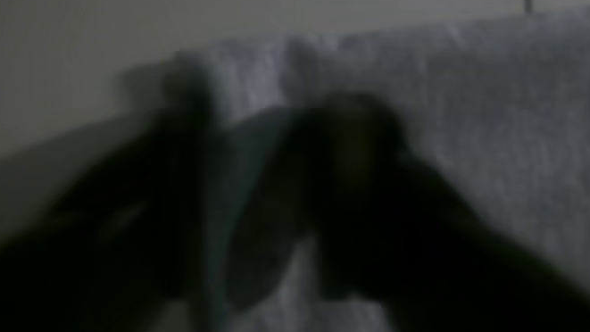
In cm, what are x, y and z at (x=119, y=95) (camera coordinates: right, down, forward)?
(-4.0, -1.6, 10.7)

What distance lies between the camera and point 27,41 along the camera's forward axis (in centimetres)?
10.5

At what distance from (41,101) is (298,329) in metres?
0.076

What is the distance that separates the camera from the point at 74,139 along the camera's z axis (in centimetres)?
10.6

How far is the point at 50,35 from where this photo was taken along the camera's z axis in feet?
0.346

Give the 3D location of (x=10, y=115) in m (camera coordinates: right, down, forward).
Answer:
(-0.064, -0.011, 0.106)

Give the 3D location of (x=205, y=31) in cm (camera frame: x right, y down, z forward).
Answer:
(-2.0, -3.0, 10.8)

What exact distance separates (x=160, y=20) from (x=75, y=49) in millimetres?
20

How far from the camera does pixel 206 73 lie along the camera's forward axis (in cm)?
10.1

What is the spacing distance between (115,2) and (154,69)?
18 mm

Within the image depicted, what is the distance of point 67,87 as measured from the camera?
0.349 feet

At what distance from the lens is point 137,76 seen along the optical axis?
10.7cm

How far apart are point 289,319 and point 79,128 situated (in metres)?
0.063

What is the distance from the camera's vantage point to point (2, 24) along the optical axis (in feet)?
0.343

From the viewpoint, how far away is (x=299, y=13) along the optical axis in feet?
0.359

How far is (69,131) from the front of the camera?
0.349 ft
